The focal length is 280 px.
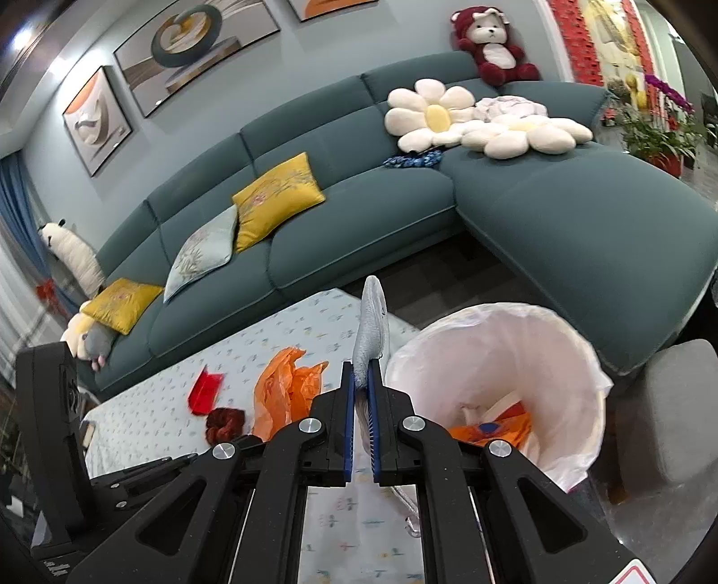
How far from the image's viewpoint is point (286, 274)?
3.006 feet

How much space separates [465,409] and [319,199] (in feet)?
2.917

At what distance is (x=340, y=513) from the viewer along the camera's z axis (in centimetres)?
24.0

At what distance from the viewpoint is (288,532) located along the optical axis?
0.042 meters

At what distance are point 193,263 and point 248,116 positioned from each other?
2.956 ft

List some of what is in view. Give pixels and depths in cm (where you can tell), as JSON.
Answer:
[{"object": "teal corner sofa", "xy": [404, 198], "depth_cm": 87.5}, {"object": "grey stool", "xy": [673, 404]}, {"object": "grey drawstring pouch", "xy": [371, 324], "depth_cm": 12.6}, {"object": "bin", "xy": [557, 373], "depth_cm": 29.6}]

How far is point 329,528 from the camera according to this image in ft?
0.750

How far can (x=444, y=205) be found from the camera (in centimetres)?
86.5

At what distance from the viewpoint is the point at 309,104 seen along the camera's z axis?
1.168 meters

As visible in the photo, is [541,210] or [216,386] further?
[541,210]

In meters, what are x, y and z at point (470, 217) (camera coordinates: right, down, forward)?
(0.336, -0.261, 0.783)

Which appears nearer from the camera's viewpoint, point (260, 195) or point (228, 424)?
point (228, 424)

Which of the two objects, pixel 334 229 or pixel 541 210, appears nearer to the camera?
pixel 541 210

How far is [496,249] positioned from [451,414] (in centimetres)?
47.2

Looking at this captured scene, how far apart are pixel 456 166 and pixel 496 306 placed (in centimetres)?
75.9

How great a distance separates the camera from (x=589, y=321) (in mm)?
380

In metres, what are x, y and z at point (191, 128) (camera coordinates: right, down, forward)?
(-0.988, -1.018, 1.168)

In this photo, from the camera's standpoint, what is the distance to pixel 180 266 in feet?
3.428
